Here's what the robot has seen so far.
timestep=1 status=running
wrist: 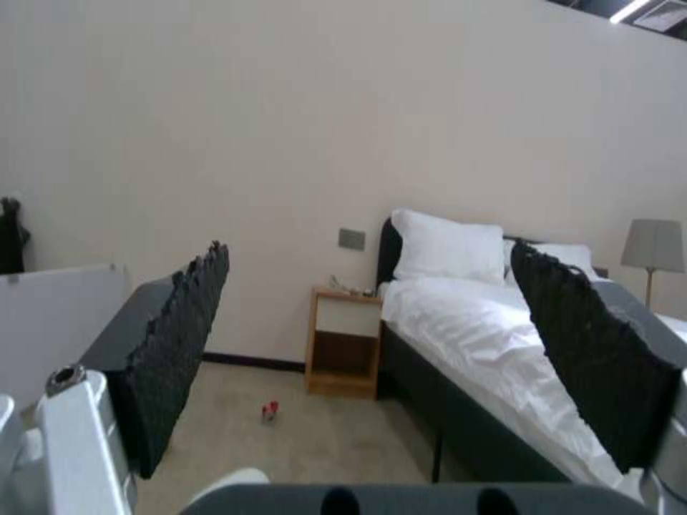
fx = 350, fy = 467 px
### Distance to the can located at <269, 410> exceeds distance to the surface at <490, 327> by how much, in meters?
The range offset of the can located at <269, 410> beyond the surface at <490, 327> is 0.56 m.

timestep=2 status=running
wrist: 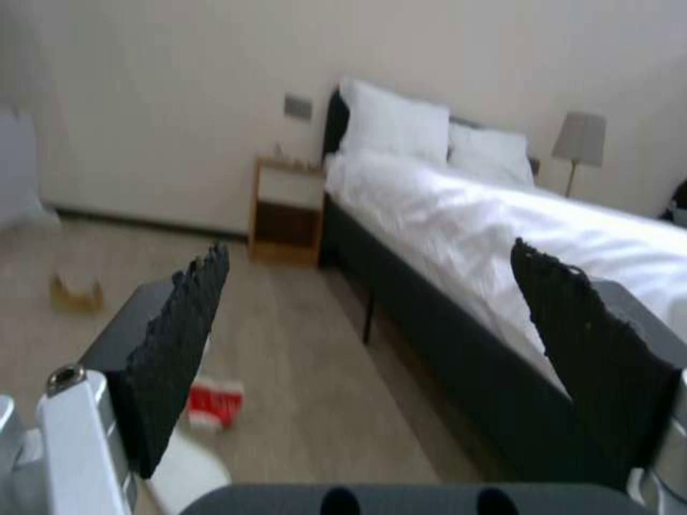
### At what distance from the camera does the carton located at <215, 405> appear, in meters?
In camera coordinates, the carton located at <215, 405> has a depth of 0.88 m.

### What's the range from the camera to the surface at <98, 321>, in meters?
In this image, the depth of the surface at <98, 321> is roughly 1.18 m.

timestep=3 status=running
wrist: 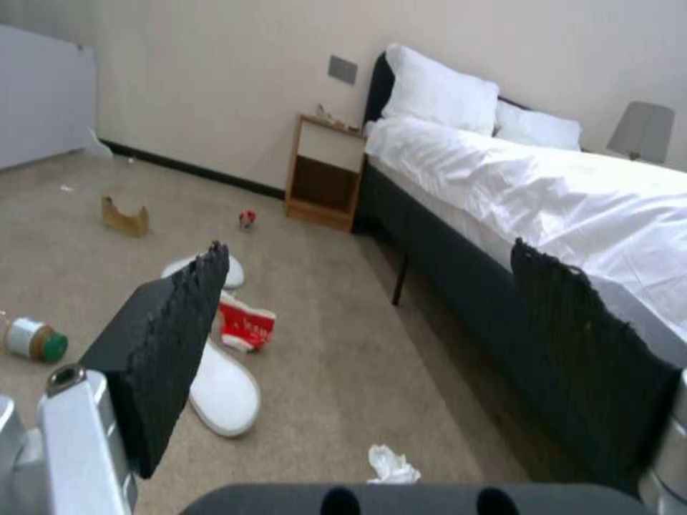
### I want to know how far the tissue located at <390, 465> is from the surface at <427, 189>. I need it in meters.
Measured in 3D, the distance from the tissue located at <390, 465> to the surface at <427, 189> is 0.74 m.

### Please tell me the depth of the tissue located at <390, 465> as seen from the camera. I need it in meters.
The depth at the tissue located at <390, 465> is 0.72 m.

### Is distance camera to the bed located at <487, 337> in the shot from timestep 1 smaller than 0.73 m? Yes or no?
No.

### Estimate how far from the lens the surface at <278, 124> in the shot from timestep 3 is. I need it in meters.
The depth of the surface at <278, 124> in the shot from timestep 3 is 2.18 m.

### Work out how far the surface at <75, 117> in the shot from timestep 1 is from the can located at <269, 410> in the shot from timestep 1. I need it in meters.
The actual distance between the surface at <75, 117> in the shot from timestep 1 and the can located at <269, 410> in the shot from timestep 1 is close to 1.75 m.

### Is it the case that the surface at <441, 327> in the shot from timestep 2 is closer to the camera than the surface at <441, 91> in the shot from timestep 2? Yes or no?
Yes.

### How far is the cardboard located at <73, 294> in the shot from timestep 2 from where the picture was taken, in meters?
Along the camera's viewing axis, the cardboard located at <73, 294> in the shot from timestep 2 is 1.17 m out.

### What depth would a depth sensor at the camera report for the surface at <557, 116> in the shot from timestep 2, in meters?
The distance from the camera to the surface at <557, 116> in the shot from timestep 2 is 2.74 m.

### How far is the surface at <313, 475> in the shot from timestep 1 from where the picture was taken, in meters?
The estimated depth of the surface at <313, 475> in the shot from timestep 1 from the camera is 1.29 m.

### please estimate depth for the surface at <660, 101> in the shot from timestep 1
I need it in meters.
The z-distance from the camera to the surface at <660, 101> in the shot from timestep 1 is 2.59 m.

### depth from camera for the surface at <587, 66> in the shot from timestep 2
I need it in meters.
Relative to the camera, the surface at <587, 66> in the shot from timestep 2 sits at a depth of 2.71 m.

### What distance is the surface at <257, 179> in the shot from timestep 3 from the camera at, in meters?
The depth at the surface at <257, 179> in the shot from timestep 3 is 2.23 m.

